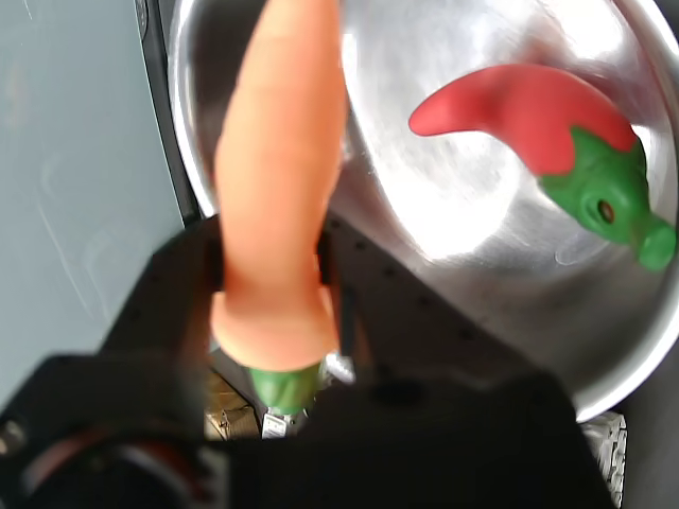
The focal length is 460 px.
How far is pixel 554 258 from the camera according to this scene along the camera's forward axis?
204 mm

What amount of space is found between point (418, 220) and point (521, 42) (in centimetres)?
11.6

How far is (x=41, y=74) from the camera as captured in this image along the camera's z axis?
0.990ft

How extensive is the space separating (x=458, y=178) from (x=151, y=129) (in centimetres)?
31.0

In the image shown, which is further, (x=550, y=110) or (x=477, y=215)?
(x=477, y=215)

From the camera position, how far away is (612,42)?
0.140 m

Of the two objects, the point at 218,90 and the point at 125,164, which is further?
the point at 125,164

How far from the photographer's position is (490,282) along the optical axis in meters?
0.226

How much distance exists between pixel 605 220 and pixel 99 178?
0.405 metres

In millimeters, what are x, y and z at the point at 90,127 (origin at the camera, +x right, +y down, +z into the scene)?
(-217, -119, 356)

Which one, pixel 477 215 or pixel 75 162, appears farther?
pixel 75 162

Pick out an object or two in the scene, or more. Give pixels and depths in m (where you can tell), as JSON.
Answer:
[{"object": "carrot", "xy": [278, 180]}, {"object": "shiny pan floor", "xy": [447, 203], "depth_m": 0.236}]

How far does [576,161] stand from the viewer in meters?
0.105

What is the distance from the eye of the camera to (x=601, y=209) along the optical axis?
101mm

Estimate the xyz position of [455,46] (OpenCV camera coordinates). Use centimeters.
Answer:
(6.0, -10.0, 19.1)

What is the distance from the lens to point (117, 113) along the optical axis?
0.372 metres

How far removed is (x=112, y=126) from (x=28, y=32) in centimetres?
13.6

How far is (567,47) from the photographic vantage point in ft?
0.516
